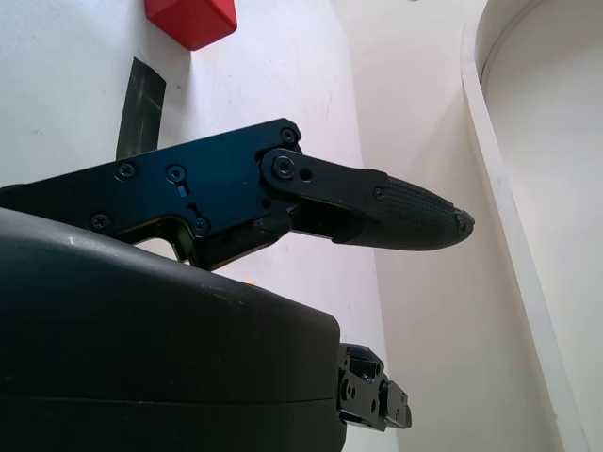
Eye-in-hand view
What's the range from the camera to pixel 512,374?
Options: 0.897 m | 1.848 m | 1.288 m | 0.625 m
0.625 m

distance from camera to pixel 482,171?
Options: 0.716 m | 2.589 m | 1.361 m
0.716 m

Estimate the depth separation of pixel 503,363 relative to pixel 95,131.
Options: 0.124 m | 0.283 m | 0.187 m | 0.427 m
0.427 m

Figure out whether pixel 548,153 or pixel 167,23 is nearer the camera.
Options: pixel 167,23 | pixel 548,153
pixel 167,23

Please report the distance between the lens and pixel 106,123.
Options: 0.116 m | 0.063 m | 0.214 m
0.214 m

Any idea how far pixel 95,131 is from pixel 106,123?
0.010 m

From pixel 548,153, how far is pixel 167,23?
Options: 1.085 m | 0.763 m | 2.194 m | 1.543 m
0.763 m

